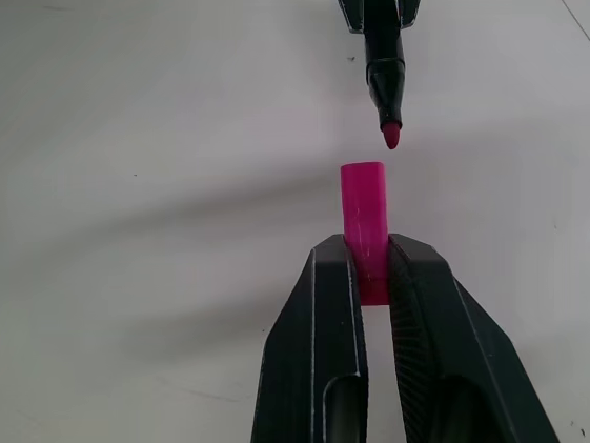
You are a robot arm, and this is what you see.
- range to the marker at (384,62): 132 millimeters
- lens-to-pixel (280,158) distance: 174 millimeters
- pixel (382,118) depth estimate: 129 millimeters
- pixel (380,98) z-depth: 130 millimeters
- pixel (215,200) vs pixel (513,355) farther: Pixel (215,200)
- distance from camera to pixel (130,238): 151 millimeters
